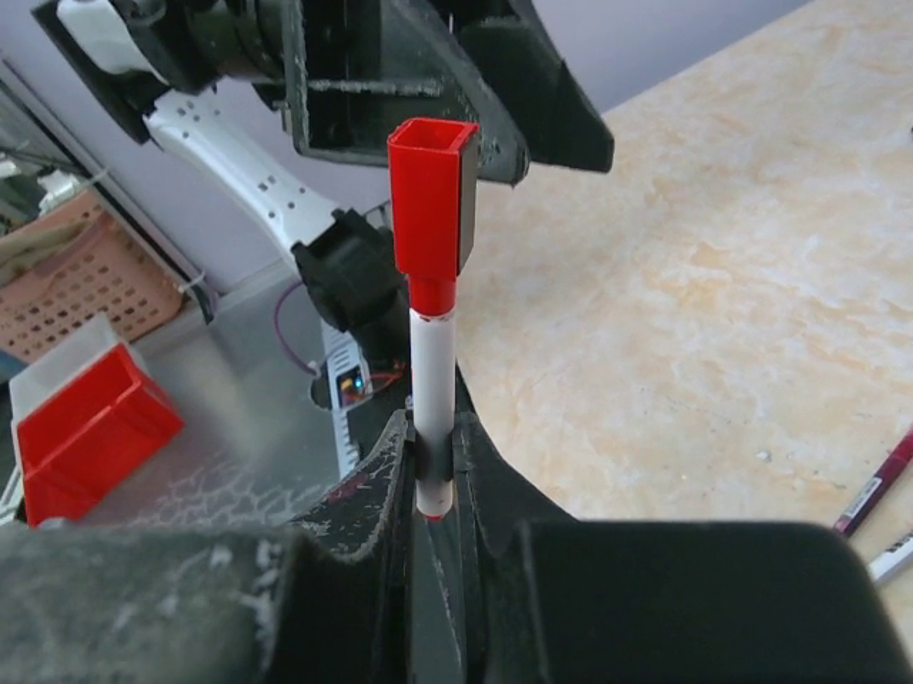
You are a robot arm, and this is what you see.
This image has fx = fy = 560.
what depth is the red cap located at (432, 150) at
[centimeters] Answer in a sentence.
Measured from the camera, the red cap located at (432, 150) is 8 cm away.
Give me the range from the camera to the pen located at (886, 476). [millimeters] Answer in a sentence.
The camera is separated from the pen located at (886, 476) by 314 mm.
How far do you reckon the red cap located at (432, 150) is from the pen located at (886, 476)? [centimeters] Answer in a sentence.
The distance of the red cap located at (432, 150) from the pen located at (886, 476) is about 35 cm.
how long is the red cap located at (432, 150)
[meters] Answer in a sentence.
In the real world, the longest dimension of the red cap located at (432, 150) is about 0.03 m.
